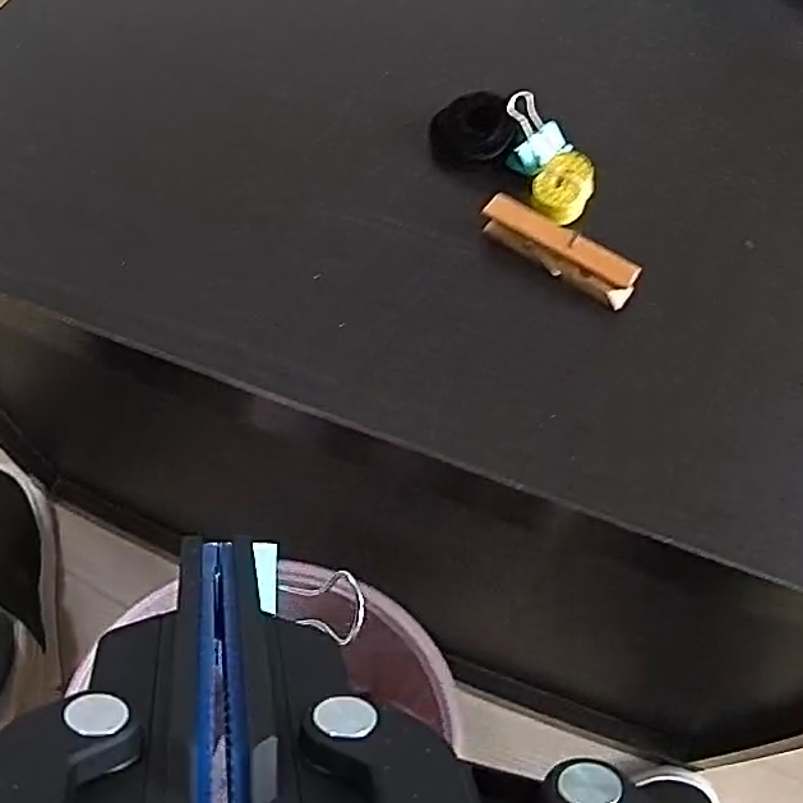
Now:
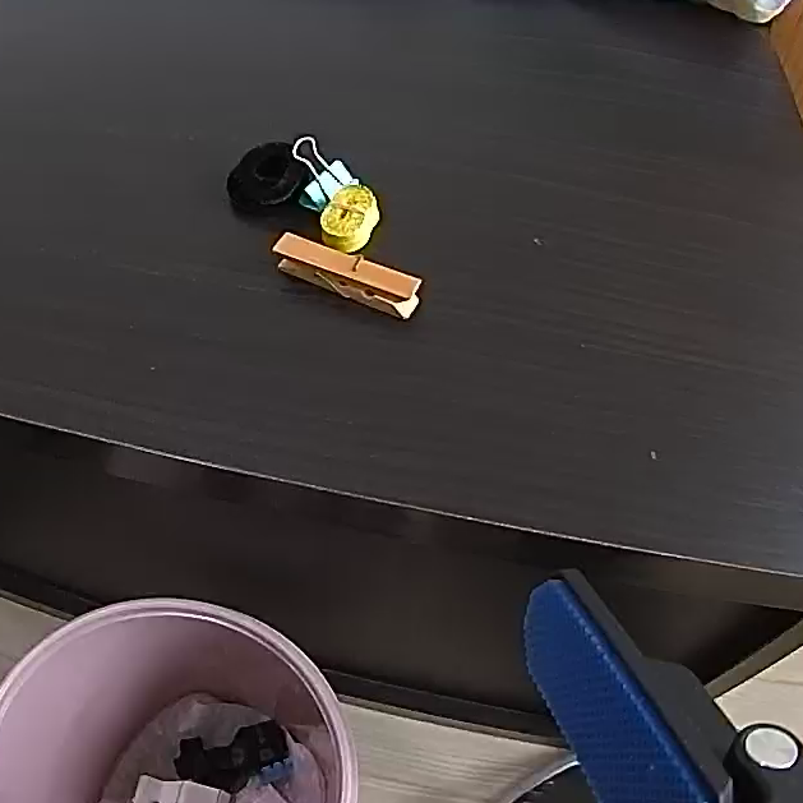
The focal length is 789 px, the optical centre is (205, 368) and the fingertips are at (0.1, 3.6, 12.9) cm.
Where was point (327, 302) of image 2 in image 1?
[535, 278]
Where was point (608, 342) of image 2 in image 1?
out of view
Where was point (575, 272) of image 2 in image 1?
[781, 285]
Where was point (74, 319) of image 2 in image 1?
[249, 258]
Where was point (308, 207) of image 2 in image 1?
[517, 170]
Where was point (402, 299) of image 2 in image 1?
[617, 287]
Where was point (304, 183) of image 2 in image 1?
[515, 142]
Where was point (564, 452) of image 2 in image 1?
[759, 479]
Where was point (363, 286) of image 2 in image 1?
[577, 266]
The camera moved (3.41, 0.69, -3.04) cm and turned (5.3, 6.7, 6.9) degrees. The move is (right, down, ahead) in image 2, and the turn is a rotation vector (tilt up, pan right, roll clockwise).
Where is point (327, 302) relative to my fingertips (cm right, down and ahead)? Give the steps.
Same point in image 1: (535, 278)
Lens distortion: too large to triangulate
Depth ≈ 31.3 cm
Right of the camera = (x − centre x) × depth ÷ focal length = (327 − 205) × 31.3 ÷ 789 = 4.8 cm
Down from the camera = (y − centre y) × depth ÷ focal length = (302 − 368) × 31.3 ÷ 789 = -2.6 cm
Offset = (right, down, depth) − fingertips = (4.8, -2.6, 31.3) − (0.1, 3.6, 12.9) = (4.7, -6.2, 18.4) cm
Between the fingers? no
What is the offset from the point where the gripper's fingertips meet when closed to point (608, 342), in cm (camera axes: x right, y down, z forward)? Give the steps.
Same point in image 1: out of view, so can't triangulate
Depth ≈ 27.6 cm
Right of the camera ≈ 15.6 cm
Down from the camera ≈ -1.0 cm
Offset = (right, down, depth) − fingertips = (15.6, -1.0, 27.6) − (0.1, 3.6, 12.9) = (15.5, -4.6, 14.7) cm
Between the fingers? no
